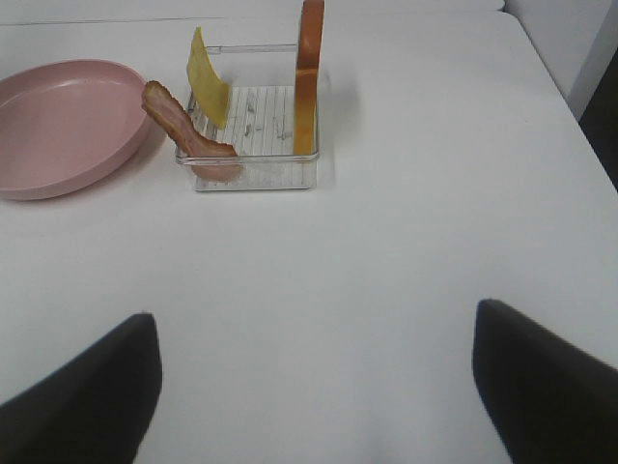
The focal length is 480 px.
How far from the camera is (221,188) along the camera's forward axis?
472 mm

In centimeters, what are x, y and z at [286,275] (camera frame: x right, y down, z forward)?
(-1.9, 5.3, 41.1)

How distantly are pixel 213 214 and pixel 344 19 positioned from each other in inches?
14.86

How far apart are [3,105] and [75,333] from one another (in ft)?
1.053

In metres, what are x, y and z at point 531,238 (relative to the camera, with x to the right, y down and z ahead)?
(0.196, 0.021, 0.427)

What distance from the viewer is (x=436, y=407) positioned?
1.102ft

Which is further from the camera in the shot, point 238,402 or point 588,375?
point 238,402

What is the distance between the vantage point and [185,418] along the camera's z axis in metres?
0.338

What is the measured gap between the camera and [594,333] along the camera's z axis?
368 mm

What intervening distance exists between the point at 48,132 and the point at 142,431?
510mm

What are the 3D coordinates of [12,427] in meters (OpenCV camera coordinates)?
(-0.044, 0.032, 0.072)

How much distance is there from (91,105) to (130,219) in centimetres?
18.5

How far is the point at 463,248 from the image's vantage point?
42.2 centimetres

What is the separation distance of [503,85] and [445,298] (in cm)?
30.5

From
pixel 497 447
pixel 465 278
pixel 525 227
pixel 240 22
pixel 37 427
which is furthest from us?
pixel 240 22

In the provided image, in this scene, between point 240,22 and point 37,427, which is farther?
point 240,22

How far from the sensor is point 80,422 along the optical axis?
0.082 metres

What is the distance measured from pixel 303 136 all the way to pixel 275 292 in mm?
151

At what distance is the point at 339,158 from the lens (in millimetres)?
502

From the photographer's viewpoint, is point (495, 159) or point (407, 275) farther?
point (495, 159)

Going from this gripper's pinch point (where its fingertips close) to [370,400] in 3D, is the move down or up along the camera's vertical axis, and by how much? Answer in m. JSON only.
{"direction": "down", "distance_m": 0.099}

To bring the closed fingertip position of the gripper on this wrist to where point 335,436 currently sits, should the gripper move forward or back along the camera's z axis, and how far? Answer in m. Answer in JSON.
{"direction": "forward", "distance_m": 0.205}

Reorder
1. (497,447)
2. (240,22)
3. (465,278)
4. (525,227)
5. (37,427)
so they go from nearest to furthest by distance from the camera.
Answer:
(37,427) → (497,447) → (465,278) → (525,227) → (240,22)

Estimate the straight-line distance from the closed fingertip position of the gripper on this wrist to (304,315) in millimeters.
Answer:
269

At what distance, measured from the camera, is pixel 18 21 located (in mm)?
700

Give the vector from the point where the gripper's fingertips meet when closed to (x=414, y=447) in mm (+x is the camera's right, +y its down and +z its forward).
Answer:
(69, 122, 199)

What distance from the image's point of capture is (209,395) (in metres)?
0.347
